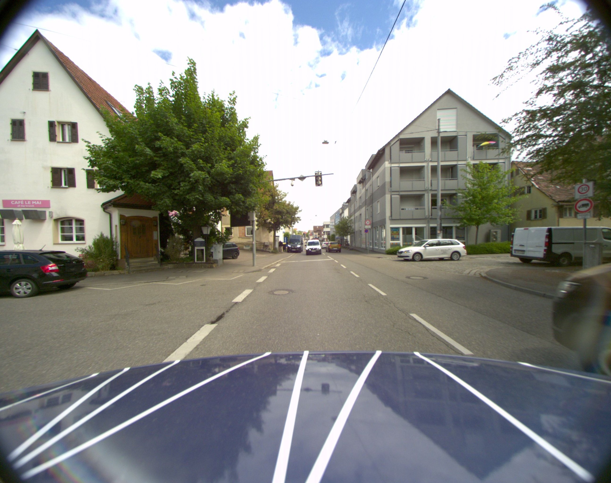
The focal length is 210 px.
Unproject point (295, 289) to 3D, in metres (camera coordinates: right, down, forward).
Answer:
(-0.41, 1.61, 7.63)

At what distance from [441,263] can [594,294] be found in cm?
847

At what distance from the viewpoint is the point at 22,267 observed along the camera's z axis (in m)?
6.52

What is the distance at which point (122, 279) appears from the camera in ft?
32.9

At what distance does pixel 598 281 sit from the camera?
6.39 meters

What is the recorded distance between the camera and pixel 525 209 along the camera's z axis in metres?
20.3

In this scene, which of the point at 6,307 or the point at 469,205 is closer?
the point at 6,307

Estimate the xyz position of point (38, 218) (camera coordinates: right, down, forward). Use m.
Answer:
(-14.26, -1.34, 11.41)

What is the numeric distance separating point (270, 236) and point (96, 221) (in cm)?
2336

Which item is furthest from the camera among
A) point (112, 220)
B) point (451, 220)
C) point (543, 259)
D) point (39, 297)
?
point (451, 220)

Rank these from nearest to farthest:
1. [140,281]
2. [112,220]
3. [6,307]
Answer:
[6,307], [140,281], [112,220]

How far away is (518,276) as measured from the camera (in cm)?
839

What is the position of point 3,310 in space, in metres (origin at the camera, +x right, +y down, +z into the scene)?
(-7.98, 1.76, 5.64)

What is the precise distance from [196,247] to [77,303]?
672 centimetres

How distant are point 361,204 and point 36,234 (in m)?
36.0

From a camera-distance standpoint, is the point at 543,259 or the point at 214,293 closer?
the point at 214,293

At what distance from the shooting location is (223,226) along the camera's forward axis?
33.3 meters

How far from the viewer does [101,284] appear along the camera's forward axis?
9018 mm

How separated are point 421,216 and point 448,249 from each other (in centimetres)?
898

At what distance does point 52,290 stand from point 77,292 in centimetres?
140

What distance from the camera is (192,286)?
857 cm

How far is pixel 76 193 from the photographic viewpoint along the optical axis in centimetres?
1184

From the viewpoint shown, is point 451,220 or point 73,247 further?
point 451,220
